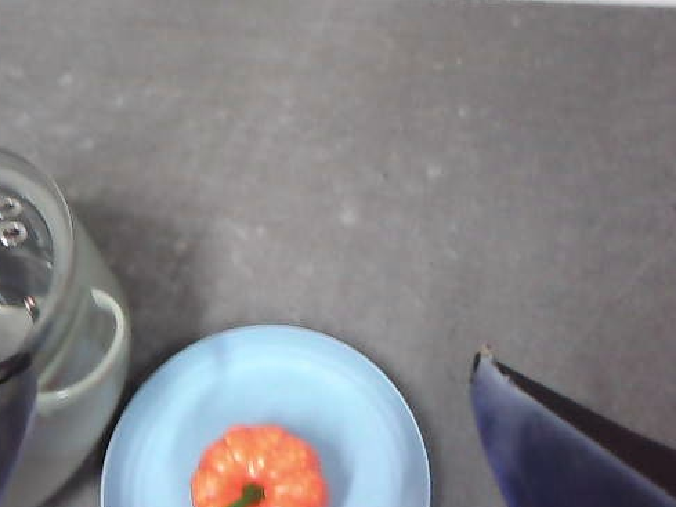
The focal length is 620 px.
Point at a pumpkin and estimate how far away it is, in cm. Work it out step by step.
Pixel: (259, 480)
Edges: (191, 490), (323, 481)
Size in the image = √((323 − 191)² + (490 − 481)²) = 132 px
Real size ≈ 7.4 cm
Depth = focal length × real size ÷ size in the image = 620 × 7.4 ÷ 132 = 34.8 cm
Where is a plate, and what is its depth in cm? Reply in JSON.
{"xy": [355, 431], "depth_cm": 40.8}
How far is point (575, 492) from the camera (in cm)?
9.7
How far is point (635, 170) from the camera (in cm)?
51.3
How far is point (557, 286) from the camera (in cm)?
45.9
